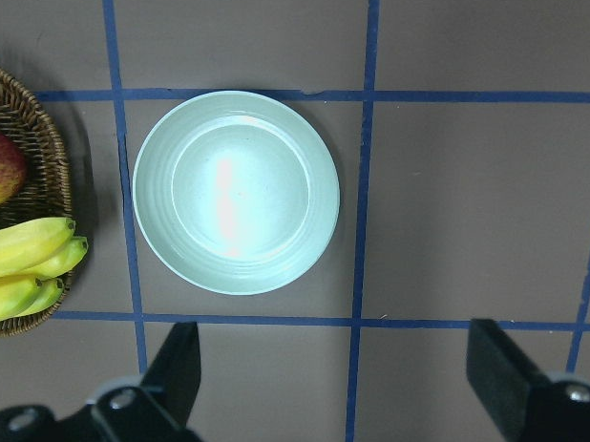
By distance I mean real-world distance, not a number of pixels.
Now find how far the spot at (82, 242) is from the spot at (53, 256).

2.7 centimeters

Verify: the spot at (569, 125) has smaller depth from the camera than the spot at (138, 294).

yes

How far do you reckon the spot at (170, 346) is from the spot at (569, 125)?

43.0 centimeters

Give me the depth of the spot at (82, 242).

40.8 centimeters

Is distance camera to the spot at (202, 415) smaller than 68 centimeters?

yes

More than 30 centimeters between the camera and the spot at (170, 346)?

no

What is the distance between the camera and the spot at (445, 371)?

49.3 centimeters

